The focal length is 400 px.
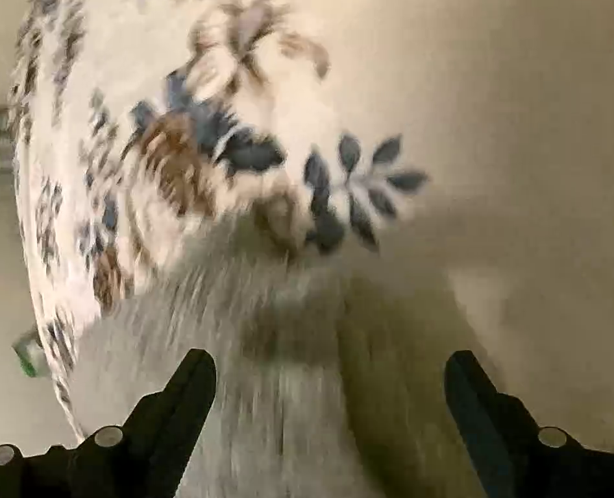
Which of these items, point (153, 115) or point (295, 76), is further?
point (153, 115)

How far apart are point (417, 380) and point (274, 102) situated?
0.159 m

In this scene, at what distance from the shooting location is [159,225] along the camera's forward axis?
0.316 meters

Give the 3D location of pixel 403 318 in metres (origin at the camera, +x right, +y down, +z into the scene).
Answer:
(0.041, 0.030, 0.169)

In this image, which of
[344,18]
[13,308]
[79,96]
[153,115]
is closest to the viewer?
[344,18]

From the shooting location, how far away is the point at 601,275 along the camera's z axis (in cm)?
11.1

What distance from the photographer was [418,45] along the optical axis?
0.482 ft

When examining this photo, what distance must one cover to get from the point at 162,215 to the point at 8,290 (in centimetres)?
205.1

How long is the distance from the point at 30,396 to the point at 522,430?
213.1cm

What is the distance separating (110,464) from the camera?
0.206 ft

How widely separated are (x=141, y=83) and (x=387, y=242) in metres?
0.289

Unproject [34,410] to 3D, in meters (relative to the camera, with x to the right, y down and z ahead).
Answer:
(-1.337, 0.774, 1.499)

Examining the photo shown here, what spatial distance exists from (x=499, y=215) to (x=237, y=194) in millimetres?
156

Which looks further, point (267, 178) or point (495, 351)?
point (267, 178)

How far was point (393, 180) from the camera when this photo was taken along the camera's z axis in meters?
0.165

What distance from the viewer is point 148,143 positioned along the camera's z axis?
322mm

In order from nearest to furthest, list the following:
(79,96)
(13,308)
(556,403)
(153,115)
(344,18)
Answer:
(556,403)
(344,18)
(153,115)
(79,96)
(13,308)

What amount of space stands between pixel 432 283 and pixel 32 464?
15.1 centimetres

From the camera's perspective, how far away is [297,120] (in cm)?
19.9

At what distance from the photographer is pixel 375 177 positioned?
0.561ft

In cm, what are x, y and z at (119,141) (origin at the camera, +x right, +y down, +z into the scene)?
(-19.3, -10.9, 36.8)

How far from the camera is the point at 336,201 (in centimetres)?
18.7

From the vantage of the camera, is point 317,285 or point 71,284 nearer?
point 317,285
